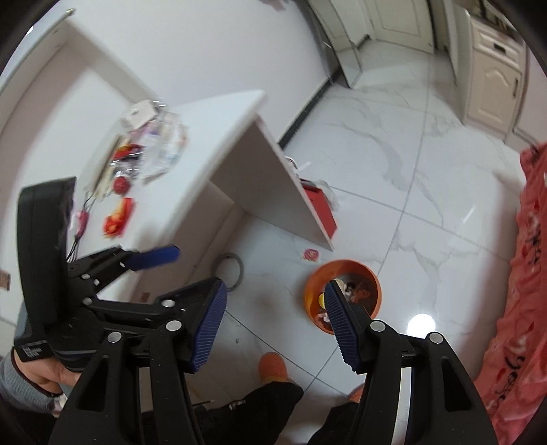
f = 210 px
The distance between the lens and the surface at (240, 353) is 83.7 centimetres.
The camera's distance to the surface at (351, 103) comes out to 117.1 centimetres.
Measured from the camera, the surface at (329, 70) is 125.5 centimetres away.
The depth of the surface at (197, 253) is 101.8 centimetres.
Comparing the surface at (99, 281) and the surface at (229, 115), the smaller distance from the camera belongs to the surface at (99, 281).
